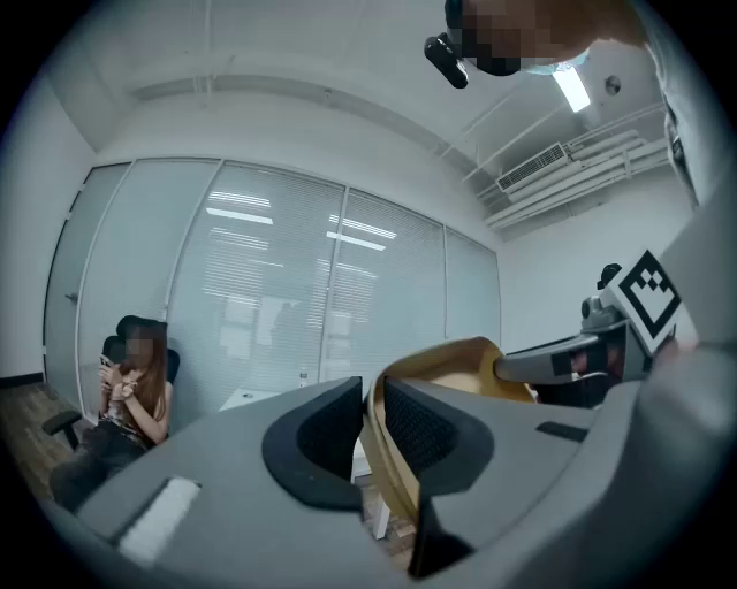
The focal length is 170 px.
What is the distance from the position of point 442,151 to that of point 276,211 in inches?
84.51

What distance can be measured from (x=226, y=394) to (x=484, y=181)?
3571mm

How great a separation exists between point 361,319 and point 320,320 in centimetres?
27.9

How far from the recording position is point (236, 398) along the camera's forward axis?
27.83 inches

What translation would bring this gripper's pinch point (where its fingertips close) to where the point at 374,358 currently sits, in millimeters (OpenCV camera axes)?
(33, 412, 1089)

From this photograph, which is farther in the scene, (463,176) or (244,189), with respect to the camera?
(463,176)

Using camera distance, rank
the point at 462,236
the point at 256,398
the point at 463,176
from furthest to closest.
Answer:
the point at 463,176 → the point at 462,236 → the point at 256,398

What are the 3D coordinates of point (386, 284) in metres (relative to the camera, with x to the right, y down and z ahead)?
(0.132, -0.068, 1.320)

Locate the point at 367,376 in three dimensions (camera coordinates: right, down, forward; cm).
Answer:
(-0.9, 59.2, 116.2)

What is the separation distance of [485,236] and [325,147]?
213.2cm

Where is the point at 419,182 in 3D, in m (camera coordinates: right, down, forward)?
(0.546, -1.205, 1.651)

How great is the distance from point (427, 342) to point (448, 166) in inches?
90.67

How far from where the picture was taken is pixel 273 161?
1.09 meters

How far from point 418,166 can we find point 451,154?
0.62 metres

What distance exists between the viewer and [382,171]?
4.856 feet

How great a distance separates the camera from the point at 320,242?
3.838ft

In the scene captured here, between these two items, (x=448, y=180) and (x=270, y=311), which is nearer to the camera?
(x=270, y=311)

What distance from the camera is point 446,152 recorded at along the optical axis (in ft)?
5.44

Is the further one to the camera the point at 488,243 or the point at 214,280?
the point at 488,243

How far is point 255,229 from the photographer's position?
1.00 m

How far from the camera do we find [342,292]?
1184 mm

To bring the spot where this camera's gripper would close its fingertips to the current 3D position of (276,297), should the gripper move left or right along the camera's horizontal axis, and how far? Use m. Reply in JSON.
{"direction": "left", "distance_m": 0.586}

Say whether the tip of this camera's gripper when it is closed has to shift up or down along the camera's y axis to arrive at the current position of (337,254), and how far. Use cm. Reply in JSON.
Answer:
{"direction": "up", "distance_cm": 32.9}

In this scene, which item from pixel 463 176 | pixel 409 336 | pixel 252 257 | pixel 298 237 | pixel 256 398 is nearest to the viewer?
pixel 256 398

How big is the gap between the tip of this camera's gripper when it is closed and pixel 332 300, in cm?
106.9

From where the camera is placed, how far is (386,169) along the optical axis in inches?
59.10

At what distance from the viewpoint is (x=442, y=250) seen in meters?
1.61
